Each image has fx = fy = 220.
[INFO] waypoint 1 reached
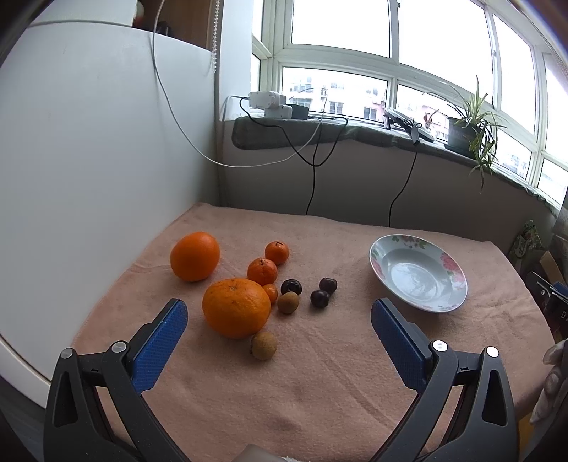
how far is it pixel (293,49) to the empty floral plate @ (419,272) About 126.5 centimetres.
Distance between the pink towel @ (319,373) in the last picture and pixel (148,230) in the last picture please About 34.5 centimetres.
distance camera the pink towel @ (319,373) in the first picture About 18.6 centimetres.
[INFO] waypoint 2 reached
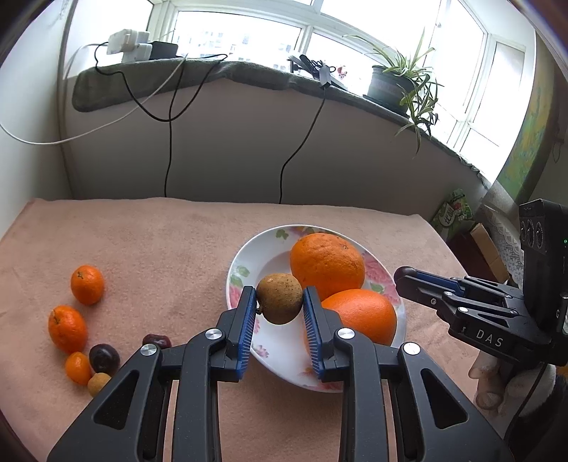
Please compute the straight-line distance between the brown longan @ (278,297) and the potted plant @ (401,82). About 54.6 centimetres.
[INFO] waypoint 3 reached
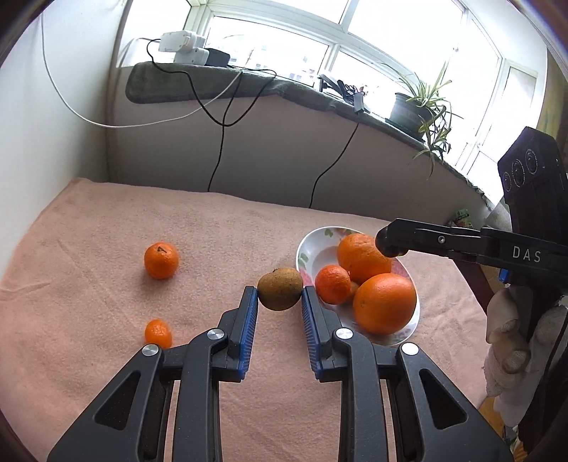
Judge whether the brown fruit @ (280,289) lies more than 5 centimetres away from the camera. Yep.
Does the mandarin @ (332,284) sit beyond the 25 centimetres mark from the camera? Nope.
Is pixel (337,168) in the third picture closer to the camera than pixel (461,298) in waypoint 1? Nope.
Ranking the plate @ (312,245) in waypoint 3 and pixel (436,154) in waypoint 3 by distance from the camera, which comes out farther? Pixel (436,154) in waypoint 3.
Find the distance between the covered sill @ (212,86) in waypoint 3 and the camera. About 32.0 centimetres.
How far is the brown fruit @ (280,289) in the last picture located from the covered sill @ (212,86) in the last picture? About 38.8 centimetres.
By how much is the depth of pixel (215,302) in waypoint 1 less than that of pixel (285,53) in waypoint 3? 66.4 centimetres.
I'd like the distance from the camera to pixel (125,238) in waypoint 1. About 27.9 centimetres.
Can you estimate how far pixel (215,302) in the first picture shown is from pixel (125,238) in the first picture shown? About 20.1 centimetres.
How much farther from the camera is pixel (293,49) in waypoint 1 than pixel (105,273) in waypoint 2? 72.3 centimetres.
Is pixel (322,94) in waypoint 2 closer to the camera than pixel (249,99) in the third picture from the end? Yep.
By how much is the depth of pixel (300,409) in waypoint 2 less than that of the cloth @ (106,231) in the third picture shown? 7.8 centimetres.
